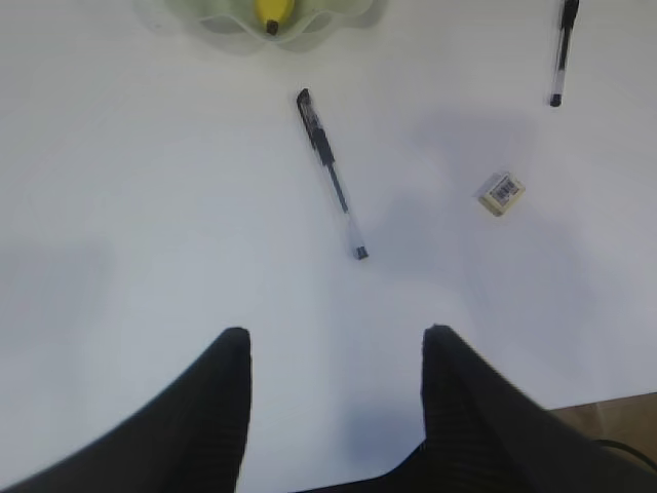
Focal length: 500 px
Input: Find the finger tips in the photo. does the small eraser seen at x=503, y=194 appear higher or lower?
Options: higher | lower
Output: higher
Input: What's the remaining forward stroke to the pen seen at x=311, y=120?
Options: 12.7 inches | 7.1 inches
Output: 12.7 inches
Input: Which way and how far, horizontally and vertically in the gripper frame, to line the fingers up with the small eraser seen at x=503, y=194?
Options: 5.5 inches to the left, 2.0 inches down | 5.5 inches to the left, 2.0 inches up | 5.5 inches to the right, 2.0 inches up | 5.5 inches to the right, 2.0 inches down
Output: 5.5 inches to the right, 2.0 inches down
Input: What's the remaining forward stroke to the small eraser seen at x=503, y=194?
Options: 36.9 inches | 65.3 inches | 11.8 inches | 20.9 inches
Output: 11.8 inches
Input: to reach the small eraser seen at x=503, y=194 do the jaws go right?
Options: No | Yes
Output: Yes
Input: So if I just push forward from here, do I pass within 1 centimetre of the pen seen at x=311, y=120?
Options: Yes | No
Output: No
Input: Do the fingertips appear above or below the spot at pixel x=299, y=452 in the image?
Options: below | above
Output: above
